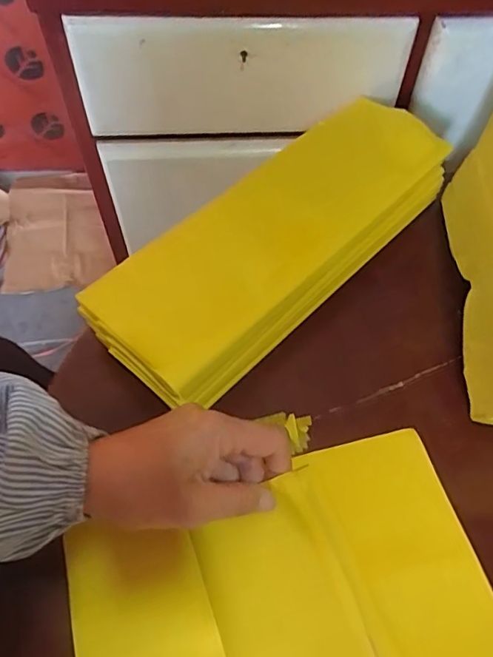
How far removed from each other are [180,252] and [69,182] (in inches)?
35.11

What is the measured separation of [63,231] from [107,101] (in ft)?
2.175

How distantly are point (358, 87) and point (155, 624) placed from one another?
518 mm

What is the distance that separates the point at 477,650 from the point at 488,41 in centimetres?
51.8

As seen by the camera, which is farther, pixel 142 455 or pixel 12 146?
pixel 12 146

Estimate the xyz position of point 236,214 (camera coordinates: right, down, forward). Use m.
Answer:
(-0.008, -0.095, 0.431)

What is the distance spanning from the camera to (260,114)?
56.5 cm

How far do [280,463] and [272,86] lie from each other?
393 mm

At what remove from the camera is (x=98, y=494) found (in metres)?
0.288

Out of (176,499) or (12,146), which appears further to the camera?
(12,146)

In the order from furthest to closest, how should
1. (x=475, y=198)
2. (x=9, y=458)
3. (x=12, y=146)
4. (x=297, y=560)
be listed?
(x=12, y=146), (x=475, y=198), (x=297, y=560), (x=9, y=458)

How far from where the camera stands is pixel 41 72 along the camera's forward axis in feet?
3.415

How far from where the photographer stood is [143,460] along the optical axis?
11.44 inches

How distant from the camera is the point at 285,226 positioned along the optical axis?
0.426 meters

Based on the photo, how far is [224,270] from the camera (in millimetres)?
403

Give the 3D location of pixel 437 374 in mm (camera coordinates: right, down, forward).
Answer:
(161, 38, 434)

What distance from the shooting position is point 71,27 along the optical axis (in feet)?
1.564

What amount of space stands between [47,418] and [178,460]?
77mm

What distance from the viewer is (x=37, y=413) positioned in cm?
28.5

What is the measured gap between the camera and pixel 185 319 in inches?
15.19

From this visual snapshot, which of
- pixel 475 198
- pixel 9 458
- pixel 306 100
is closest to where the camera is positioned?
pixel 9 458

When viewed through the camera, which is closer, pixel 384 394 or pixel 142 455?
pixel 142 455

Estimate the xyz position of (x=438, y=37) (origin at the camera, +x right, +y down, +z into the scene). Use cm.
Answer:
(18.8, -28.5, 50.5)
